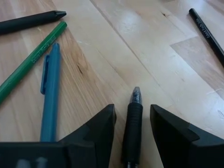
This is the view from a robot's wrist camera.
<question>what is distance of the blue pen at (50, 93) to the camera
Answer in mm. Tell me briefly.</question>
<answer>About 85 mm.</answer>
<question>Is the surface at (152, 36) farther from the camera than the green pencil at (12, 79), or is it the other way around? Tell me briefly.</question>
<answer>the surface at (152, 36)</answer>
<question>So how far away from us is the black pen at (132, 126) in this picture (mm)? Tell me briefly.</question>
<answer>Roughly 82 mm from the viewpoint.</answer>
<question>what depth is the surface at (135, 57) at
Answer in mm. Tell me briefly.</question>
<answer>It's 116 mm away.</answer>
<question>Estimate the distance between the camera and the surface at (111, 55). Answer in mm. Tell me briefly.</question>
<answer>Somewhere near 113 mm.</answer>
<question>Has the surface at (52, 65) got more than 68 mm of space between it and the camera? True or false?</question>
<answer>True.</answer>
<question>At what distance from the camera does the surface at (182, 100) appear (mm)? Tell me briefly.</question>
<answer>About 103 mm.</answer>
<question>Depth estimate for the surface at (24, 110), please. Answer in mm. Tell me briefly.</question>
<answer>Roughly 82 mm from the viewpoint.</answer>
